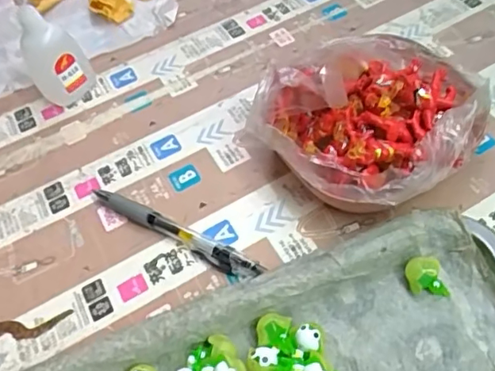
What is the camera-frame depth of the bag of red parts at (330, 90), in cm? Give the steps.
Edge pixels: (273, 69), (454, 171)
Real span across the view ≈ 14.1 cm
Apparent span = √((454 - 273)² + (171 - 69)²) = 208 px
Focal length ≈ 550 px
Depth = focal length × real span / apparent span = 550 × 14.1 / 208 = 37.3 cm
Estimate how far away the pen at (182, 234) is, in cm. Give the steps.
Edge pixels: (93, 191), (259, 274)
Real span across the view ≈ 12.3 cm
Apparent span = √((259 - 93)² + (274 - 191)²) = 186 px
Depth = focal length × real span / apparent span = 550 × 12.3 / 186 = 36.4 cm
